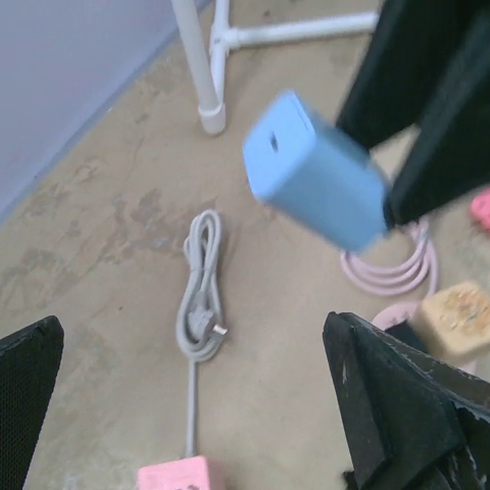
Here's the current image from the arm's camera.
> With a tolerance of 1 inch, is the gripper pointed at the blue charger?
no
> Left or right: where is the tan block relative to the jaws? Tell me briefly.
For the tan block, it's right.
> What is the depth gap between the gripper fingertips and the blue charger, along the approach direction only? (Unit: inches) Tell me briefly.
Close to 0.7 inches.
